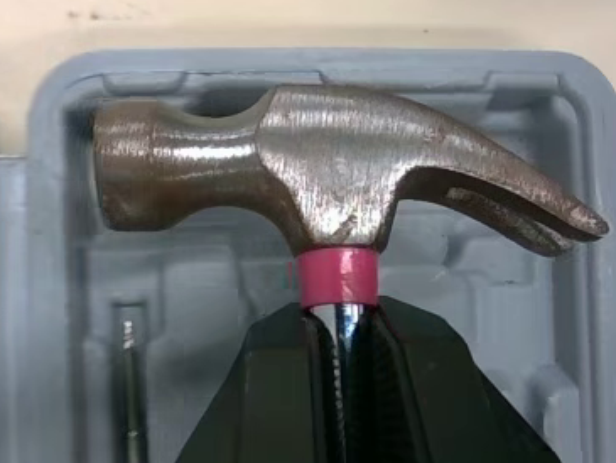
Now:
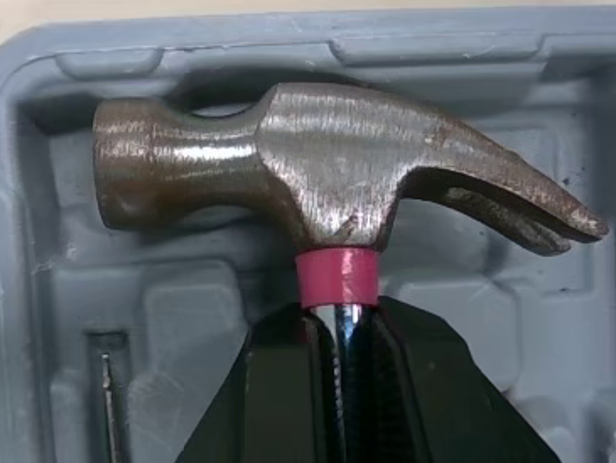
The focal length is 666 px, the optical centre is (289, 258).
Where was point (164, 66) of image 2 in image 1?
[187, 86]
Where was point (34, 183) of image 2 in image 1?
[79, 176]
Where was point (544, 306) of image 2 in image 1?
[491, 293]
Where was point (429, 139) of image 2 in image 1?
moved
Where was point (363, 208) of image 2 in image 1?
moved
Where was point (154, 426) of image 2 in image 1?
[167, 380]
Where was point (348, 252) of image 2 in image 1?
moved
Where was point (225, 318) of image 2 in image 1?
[228, 292]
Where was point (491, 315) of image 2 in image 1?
[447, 298]
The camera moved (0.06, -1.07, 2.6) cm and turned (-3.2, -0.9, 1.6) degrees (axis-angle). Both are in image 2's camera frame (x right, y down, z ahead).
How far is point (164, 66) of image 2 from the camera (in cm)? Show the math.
In image 1: (187, 86)
Lens distortion: small
Corrected for the turn = (187, 86) rotated by (3.2, 0.9, -1.6) degrees = (191, 49)
Disparity in x = 191 - 164 = 27 px
Pixels from centre = 191 - 289 = -98 px
Depth = (focal length · move right - pixels from centre · move ahead) / disparity = (666 · 0.06 - (-98) · 2.6) / 27 = (39.96 - (-254.8)) / 27 = 294.76 / 27 = 10.9 cm
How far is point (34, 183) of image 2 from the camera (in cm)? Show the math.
In image 1: (79, 176)
Lens distortion: small
Corrected for the turn = (79, 176) rotated by (3.2, 0.9, -1.6) degrees = (86, 144)
Disparity in x = 86 - 34 = 52 px
Pixels from centre = 86 - 289 = -203 px
Depth = (focal length · move right - pixels from centre · move ahead) / disparity = (666 · 0.06 - (-203) · 2.6) / 52 = (39.96 - (-527.8)) / 52 = 567.76 / 52 = 10.9 cm
